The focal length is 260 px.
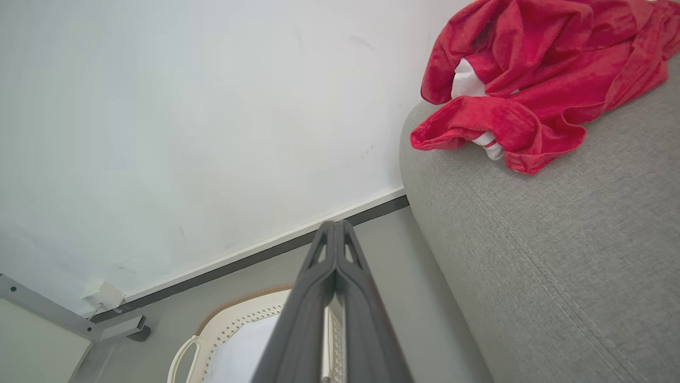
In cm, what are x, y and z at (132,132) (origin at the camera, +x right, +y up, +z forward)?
(-44.4, 17.2, 54.5)

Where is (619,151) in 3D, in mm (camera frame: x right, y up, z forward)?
(208, 44, 177)

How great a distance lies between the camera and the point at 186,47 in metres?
0.46

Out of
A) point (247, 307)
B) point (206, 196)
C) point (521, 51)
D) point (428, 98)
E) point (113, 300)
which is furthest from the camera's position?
point (113, 300)

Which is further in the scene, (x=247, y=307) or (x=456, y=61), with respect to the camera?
(x=247, y=307)

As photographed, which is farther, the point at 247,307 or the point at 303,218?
the point at 303,218

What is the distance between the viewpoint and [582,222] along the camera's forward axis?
0.555ft

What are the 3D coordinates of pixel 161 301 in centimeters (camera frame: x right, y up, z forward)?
(-61.7, -31.5, 88.8)

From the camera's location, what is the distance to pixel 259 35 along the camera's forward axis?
18.11 inches

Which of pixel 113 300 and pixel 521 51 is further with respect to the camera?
pixel 113 300

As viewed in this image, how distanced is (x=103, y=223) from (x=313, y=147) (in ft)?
2.02

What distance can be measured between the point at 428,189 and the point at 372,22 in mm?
342

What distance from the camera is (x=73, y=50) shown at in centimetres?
44.3

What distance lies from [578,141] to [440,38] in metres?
0.15

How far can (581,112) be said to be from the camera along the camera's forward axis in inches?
7.44

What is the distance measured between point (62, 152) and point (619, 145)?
3.012 ft

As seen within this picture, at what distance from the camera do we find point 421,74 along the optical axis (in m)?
0.52

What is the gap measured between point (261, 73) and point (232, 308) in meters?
0.48

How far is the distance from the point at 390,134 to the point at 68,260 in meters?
1.02

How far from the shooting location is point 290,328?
61 mm

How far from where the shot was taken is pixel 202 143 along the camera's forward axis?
1.887 ft

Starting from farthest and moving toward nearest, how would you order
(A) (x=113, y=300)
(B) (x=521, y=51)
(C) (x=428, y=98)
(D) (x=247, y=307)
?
(A) (x=113, y=300) > (D) (x=247, y=307) > (C) (x=428, y=98) > (B) (x=521, y=51)

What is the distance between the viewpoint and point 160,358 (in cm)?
70.2
